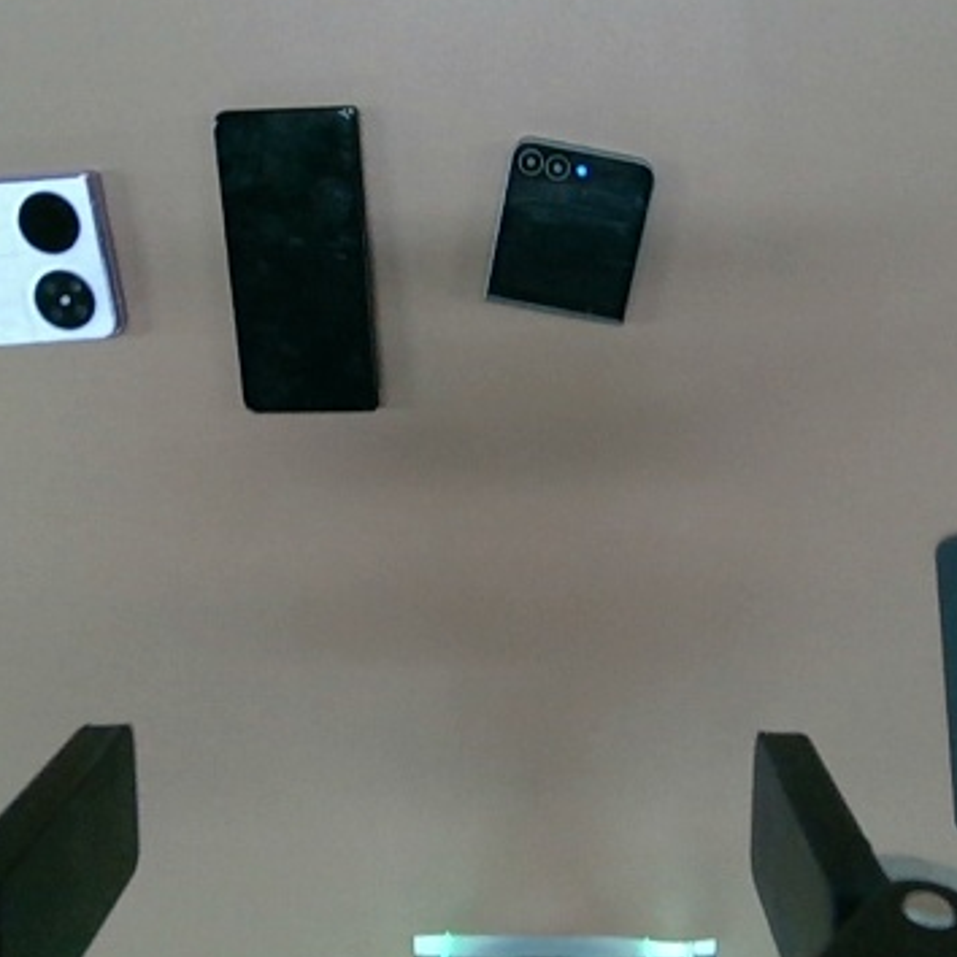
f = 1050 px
the black flip phone at 285,163 separation from fingertips:
0.398 m
